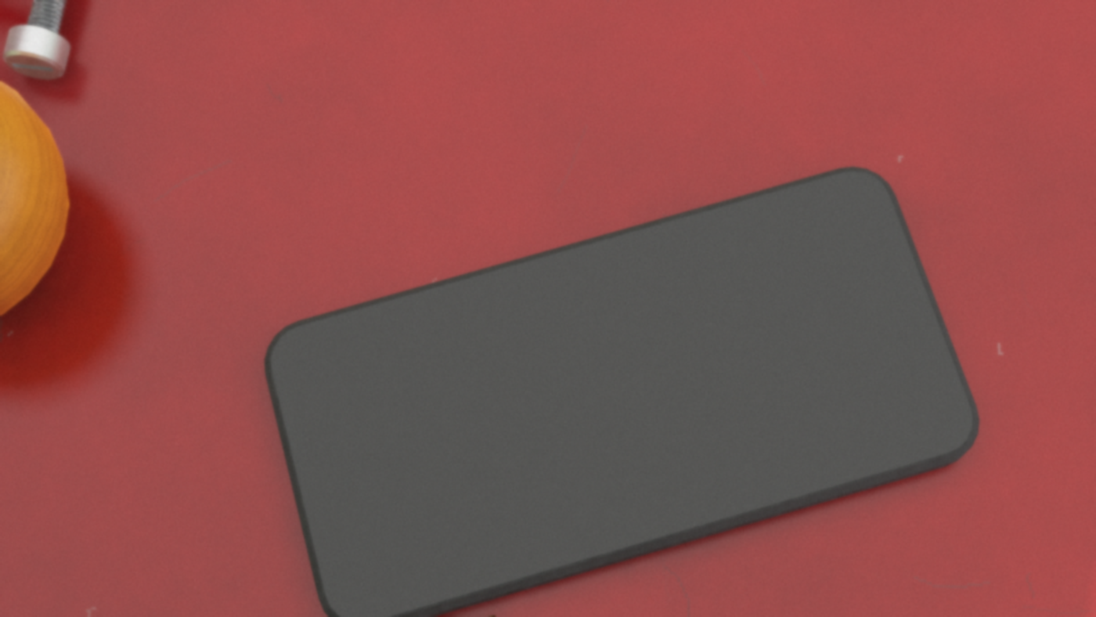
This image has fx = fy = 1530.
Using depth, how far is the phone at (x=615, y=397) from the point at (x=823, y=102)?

around 3.8 in

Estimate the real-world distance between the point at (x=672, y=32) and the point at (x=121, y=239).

around 5.9 in

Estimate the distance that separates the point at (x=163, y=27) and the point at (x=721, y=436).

around 7.1 in

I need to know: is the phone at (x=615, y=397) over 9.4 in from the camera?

yes

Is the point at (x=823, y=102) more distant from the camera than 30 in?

no

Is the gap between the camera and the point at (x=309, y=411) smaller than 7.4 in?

no

